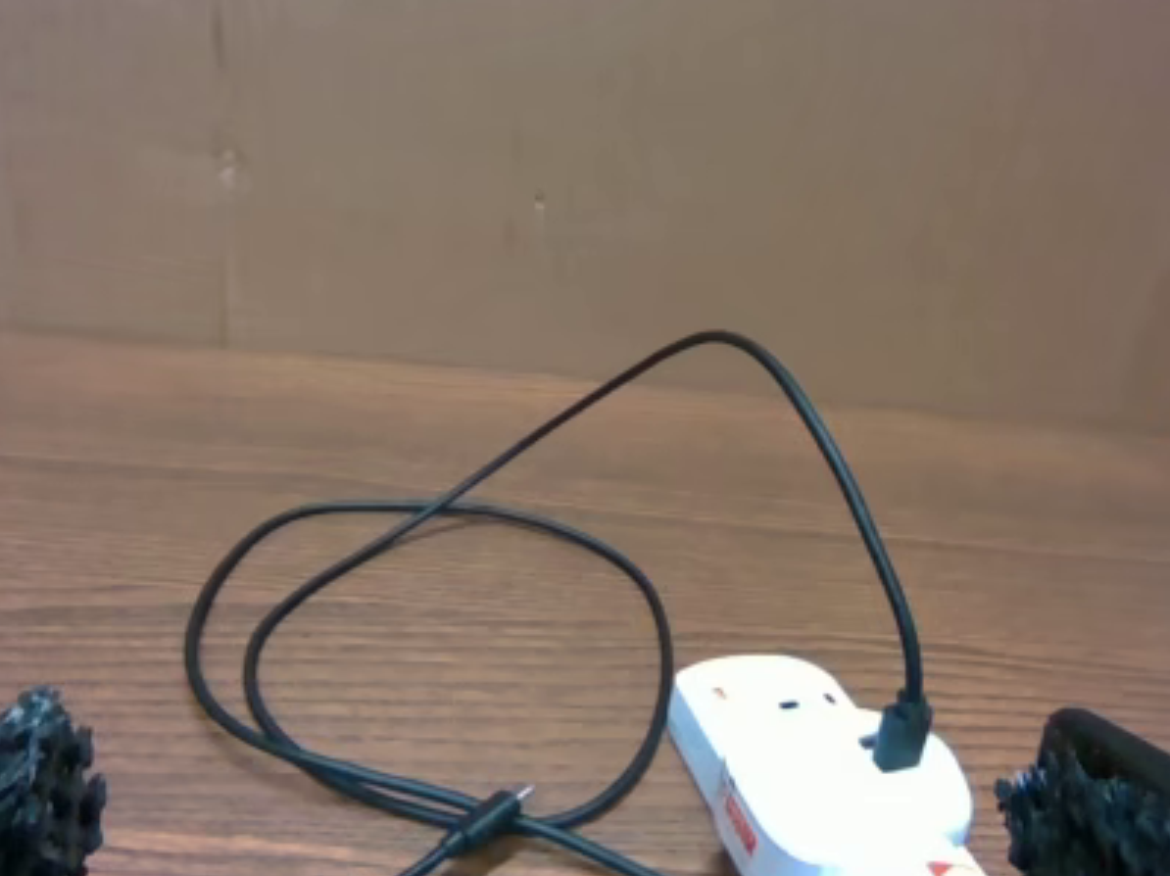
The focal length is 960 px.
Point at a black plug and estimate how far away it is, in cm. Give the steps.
Position in the image: (906, 718)
Edge pixels: (889, 770), (915, 698)
Size in the image = √((915 − 889)² + (770 − 698)²) = 77 px
Actual size ≈ 2.2 cm
Depth = focal length × actual size ÷ size in the image = 960 × 2.2 ÷ 77 = 27.4 cm
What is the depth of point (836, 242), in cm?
60.4
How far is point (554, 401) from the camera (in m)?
0.595
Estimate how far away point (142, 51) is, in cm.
55.1
